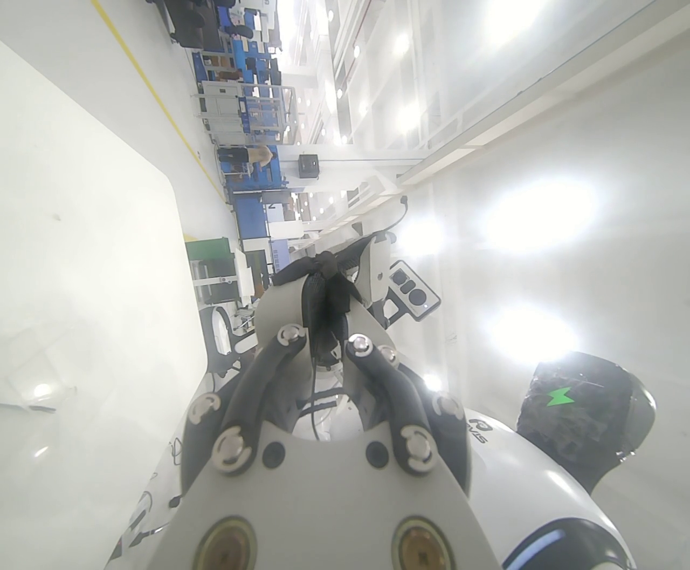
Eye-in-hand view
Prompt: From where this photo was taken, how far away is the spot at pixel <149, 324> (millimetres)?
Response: Approx. 465 mm.

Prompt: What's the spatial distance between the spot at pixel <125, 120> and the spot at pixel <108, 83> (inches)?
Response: Approx. 8.4 in.

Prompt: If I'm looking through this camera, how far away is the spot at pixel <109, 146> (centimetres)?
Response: Approx. 41.7 cm.

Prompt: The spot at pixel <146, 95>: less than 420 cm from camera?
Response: Yes.

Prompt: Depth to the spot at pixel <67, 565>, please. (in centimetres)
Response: Approx. 24.2 cm.

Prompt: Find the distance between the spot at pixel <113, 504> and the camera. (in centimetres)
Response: Approx. 31.1 cm.

